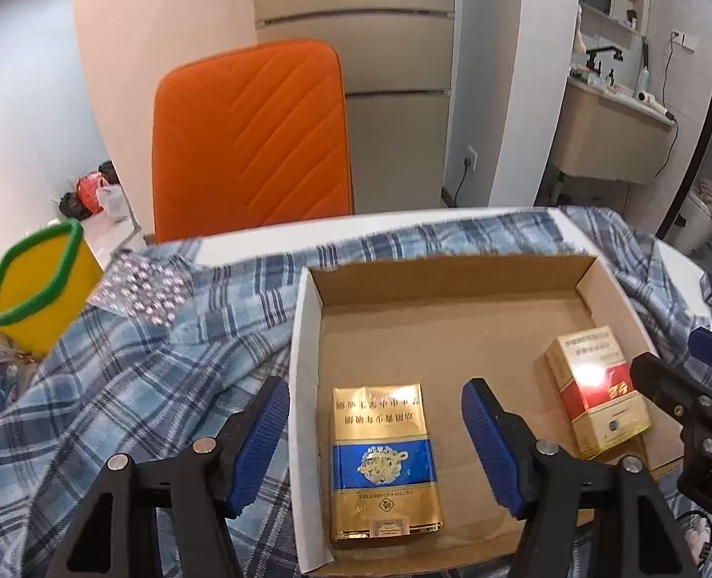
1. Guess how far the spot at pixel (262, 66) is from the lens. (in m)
0.374 meters
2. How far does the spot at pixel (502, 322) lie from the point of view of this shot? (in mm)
225 millimeters
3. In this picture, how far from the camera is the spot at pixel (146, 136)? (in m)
1.143 meters
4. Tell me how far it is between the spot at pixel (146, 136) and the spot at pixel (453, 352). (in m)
1.602 meters
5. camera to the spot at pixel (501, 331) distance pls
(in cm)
22.0 centimeters
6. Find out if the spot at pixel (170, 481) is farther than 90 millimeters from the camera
no
